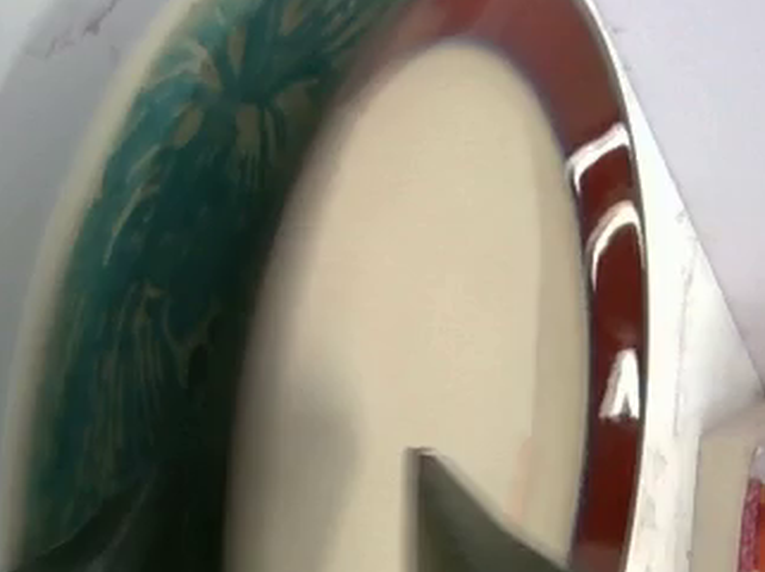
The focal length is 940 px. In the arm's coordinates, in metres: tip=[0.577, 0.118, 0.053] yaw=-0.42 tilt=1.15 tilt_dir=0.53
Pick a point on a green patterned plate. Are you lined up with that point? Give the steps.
Green patterned plate: pixel (206, 122)
Where the gripper would land, going straight down: (128, 460)
Offset right in the image ≈ -0.010 m, ignoring height (the point only appears right of the landing spot because of the viewpoint)
Offset up in the image ≈ 0.056 m
Image right, in the arm's axes = (cos(yaw), sin(yaw)) = (cos(-0.42), sin(-0.42)) = (0.913, -0.408)
Image up, in the arm's axes = (-sin(yaw), cos(yaw)) = (0.408, 0.913)
Move = offset right * image right + offset up * image up = -0.010 * (0.913, -0.408) + 0.056 * (0.408, 0.913) = (0.014, 0.055) m
Target = tip + move = (0.577, 0.118) + (0.014, 0.055) = (0.591, 0.173) m
Distance to move = sqrt(0.014^2 + 0.055^2) = 0.057 m
Lined up (within 0.02 m)? 0.057 >= 0.02, so no
